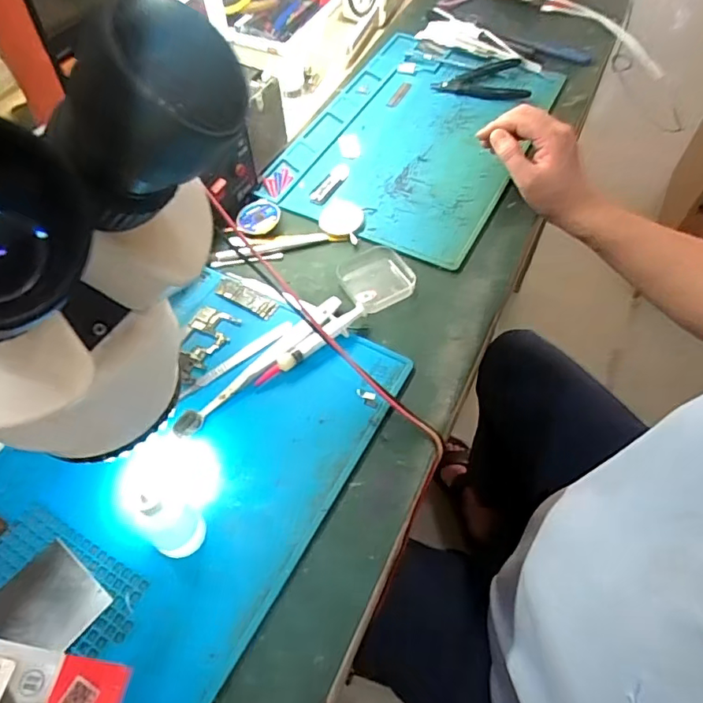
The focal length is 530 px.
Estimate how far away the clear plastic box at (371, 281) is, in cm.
51.0
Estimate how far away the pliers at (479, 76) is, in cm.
69.1
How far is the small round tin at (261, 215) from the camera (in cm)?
55.9
